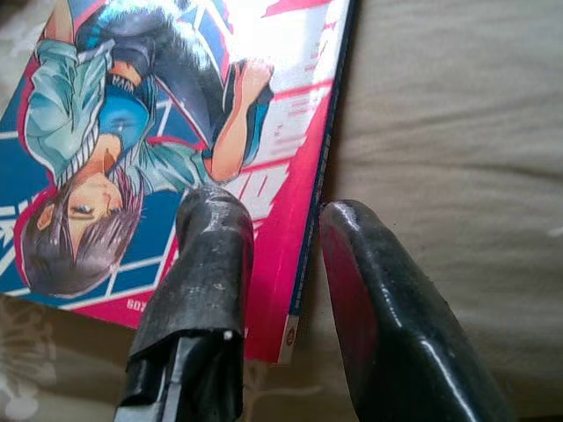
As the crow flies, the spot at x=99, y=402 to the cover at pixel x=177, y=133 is 12.1 cm.
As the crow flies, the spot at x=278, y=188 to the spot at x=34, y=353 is 12.7 cm.
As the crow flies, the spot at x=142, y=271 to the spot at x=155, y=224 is 1.9 cm.
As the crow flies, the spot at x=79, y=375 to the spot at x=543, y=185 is 19.6 cm.
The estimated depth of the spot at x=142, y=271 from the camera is 13.9 cm.
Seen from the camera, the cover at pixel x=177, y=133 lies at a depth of 15.3 cm.
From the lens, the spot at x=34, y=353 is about 15.2 cm away.
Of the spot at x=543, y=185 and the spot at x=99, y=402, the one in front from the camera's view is the spot at x=543, y=185.
